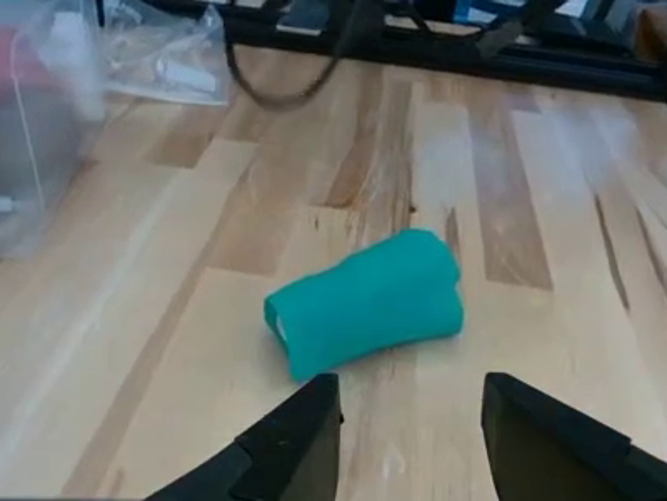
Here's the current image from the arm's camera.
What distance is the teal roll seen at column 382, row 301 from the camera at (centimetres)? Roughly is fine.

It's roughly 29 centimetres from the lens.

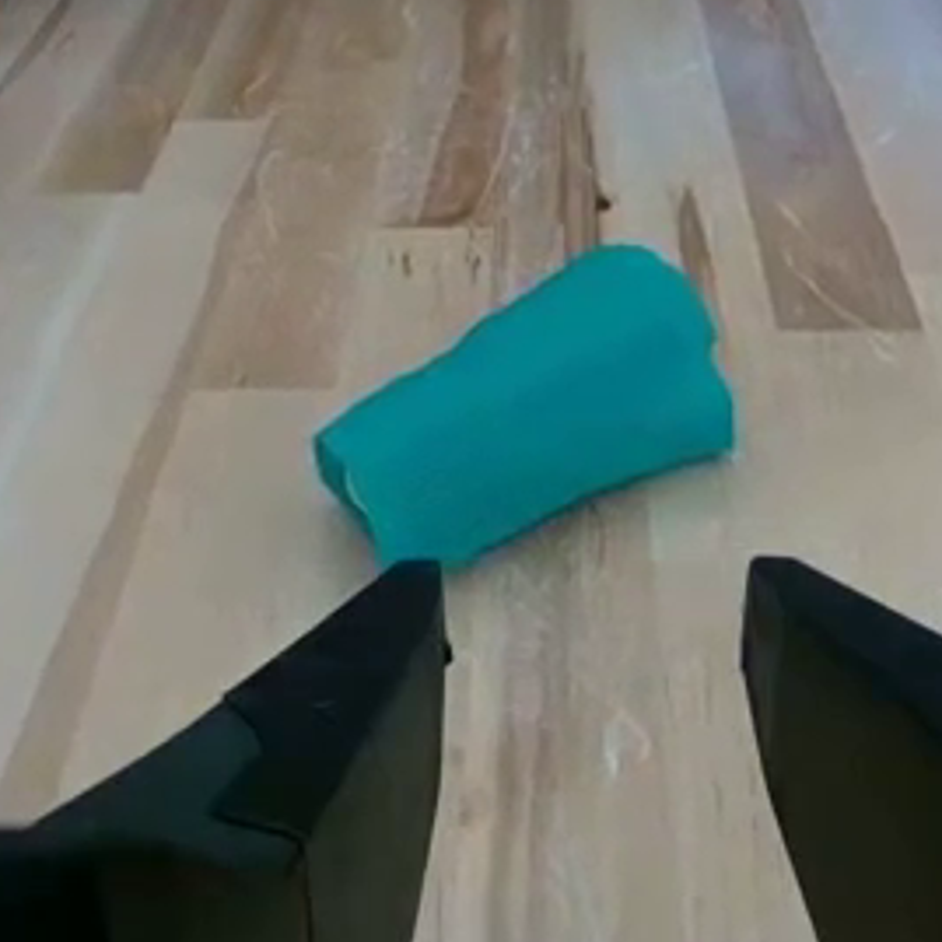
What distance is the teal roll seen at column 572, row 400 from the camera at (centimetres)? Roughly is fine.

It's roughly 29 centimetres from the lens.

